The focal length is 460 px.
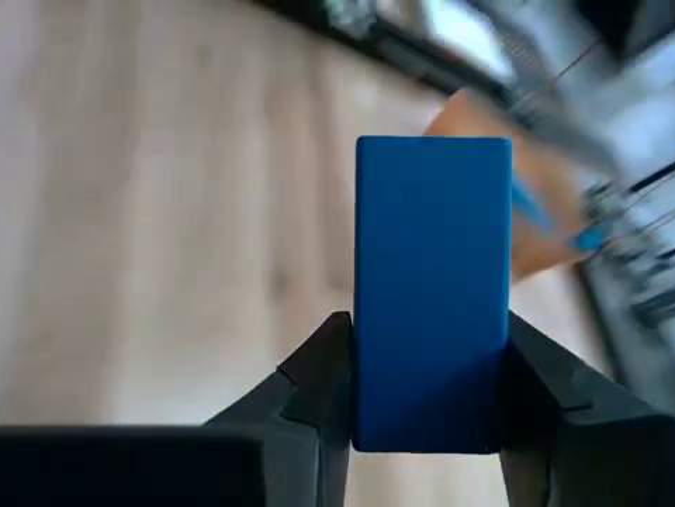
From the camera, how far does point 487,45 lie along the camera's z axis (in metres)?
0.67

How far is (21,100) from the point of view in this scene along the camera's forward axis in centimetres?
27.0

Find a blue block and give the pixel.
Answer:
[432,290]

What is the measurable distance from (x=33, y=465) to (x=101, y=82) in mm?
325

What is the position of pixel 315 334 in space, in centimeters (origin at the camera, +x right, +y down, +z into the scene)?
(-0.4, 1.6, 9.2)

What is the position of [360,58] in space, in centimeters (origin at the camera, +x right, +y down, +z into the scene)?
(2.6, -21.6, 50.4)

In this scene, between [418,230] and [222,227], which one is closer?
[418,230]

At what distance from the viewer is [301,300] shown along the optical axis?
1.025ft

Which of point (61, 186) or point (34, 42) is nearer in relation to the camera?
point (61, 186)

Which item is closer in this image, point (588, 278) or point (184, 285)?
point (184, 285)

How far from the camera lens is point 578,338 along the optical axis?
491 mm

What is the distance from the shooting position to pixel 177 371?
9.78 inches

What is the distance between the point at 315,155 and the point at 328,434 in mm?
339

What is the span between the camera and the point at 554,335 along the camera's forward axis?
0.47 metres

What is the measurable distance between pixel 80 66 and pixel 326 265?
0.21m

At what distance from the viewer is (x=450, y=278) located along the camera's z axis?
0.09 m

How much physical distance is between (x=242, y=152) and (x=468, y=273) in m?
0.29

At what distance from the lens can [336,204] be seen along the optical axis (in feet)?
1.23
